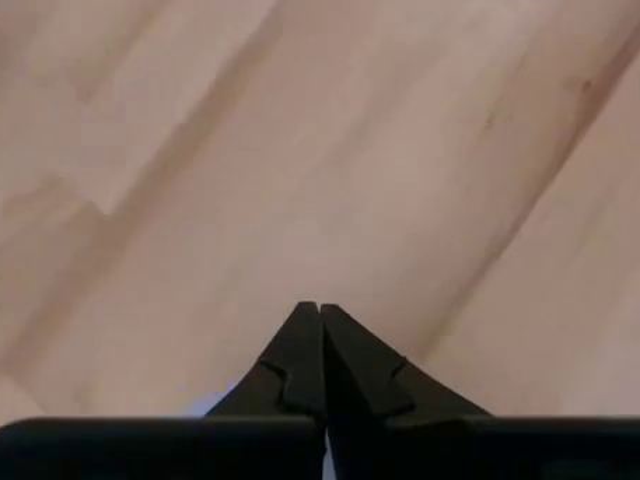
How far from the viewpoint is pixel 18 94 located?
214mm

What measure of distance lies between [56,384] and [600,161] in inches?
9.38

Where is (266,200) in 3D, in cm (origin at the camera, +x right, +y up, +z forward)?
(-2.3, 1.7, 19.3)

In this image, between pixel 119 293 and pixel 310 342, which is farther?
pixel 119 293

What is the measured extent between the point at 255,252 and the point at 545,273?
11.3 cm

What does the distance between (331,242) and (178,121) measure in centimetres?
9.1

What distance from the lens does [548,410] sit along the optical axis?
0.550ft

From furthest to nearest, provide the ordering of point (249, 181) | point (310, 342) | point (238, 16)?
point (238, 16) → point (249, 181) → point (310, 342)

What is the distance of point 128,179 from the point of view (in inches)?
7.83

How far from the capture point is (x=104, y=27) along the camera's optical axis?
219 mm

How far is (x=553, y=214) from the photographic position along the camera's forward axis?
0.184 metres

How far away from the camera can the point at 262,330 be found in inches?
7.08

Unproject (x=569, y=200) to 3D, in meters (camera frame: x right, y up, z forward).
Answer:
(0.096, 0.015, 0.185)

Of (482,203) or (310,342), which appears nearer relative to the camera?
(310,342)

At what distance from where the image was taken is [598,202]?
0.604 ft

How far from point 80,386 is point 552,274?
19.3 centimetres

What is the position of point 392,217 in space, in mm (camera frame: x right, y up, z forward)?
(29, 9, 188)

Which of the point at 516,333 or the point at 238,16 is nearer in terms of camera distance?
the point at 516,333

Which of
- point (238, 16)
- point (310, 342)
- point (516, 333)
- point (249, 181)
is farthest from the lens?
point (238, 16)

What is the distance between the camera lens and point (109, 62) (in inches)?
8.44

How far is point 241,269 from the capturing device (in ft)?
0.611

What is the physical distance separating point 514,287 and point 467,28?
0.376 ft
